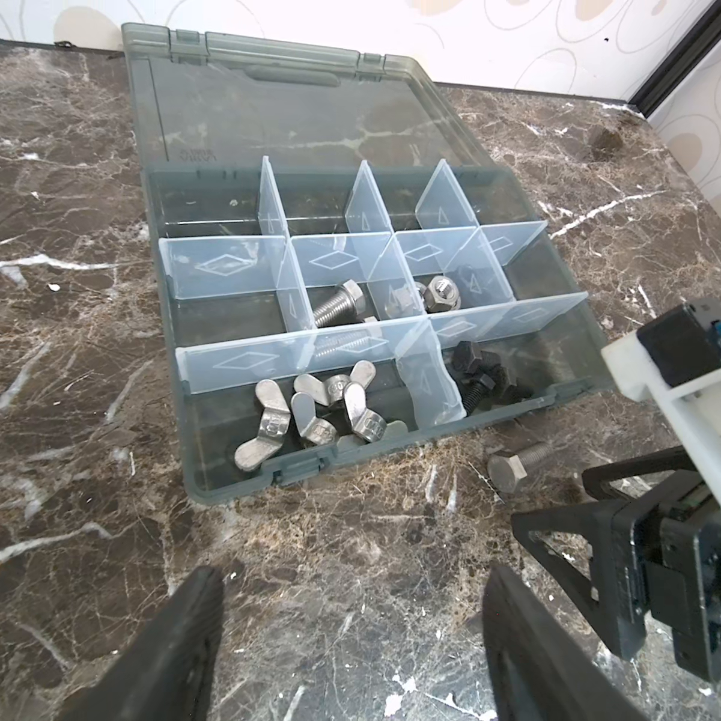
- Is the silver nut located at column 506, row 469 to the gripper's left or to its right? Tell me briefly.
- Should be right.
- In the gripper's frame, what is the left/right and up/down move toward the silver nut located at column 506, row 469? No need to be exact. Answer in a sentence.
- The in-plane displacement from the gripper axis to the silver nut located at column 506, row 469 amounts to 102 mm to the right and 93 mm down.
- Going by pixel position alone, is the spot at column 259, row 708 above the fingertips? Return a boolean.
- False.
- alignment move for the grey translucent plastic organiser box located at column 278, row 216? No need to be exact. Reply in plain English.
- 46 mm to the left and 48 mm up to line up with the grey translucent plastic organiser box located at column 278, row 216.
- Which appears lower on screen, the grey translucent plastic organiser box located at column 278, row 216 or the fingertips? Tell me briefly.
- In the image, the fingertips appear lower than the grey translucent plastic organiser box located at column 278, row 216.
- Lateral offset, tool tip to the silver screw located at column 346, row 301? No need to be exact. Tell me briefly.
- Probably 4 mm to the left.
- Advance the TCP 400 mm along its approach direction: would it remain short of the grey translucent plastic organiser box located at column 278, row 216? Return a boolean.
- false
